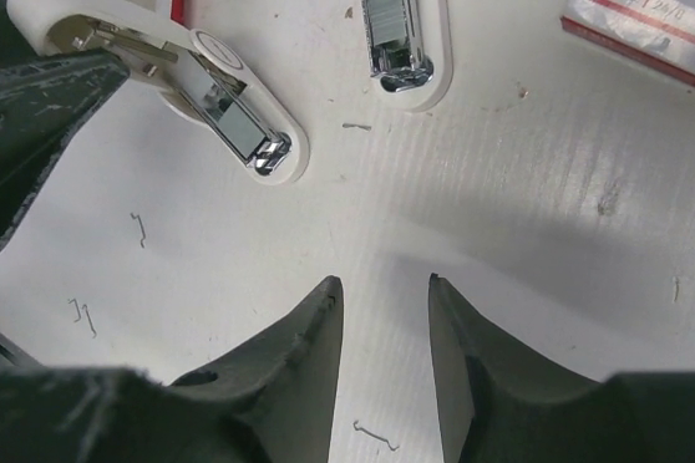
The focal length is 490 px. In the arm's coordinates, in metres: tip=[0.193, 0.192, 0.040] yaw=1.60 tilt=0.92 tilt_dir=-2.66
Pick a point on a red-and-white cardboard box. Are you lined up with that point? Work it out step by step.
Red-and-white cardboard box: pixel (689, 1)
Going straight down, the gripper lands at: (423, 274)
Gap right in the image ≈ 0.077 m
Gap up in the image ≈ 0.076 m
Image right, in the arm's axes = (cos(yaw), sin(yaw)) = (cos(1.60), sin(1.60)) = (-0.029, 1.000)
Image up, in the arm's axes = (-sin(yaw), cos(yaw)) = (-1.000, -0.029)
Move = gap right × image right + gap up × image up = 0.077 × (-0.029, 1.000) + 0.076 × (-1.000, -0.029) = (-0.078, 0.075) m
Target = tip + move = (0.193, 0.192) + (-0.078, 0.075) = (0.115, 0.267) m
Length of the move = √((-0.078)² + 0.075²) = 0.108 m
Lined up (within 0.02 m)? 0.108 ≥ 0.02, so no
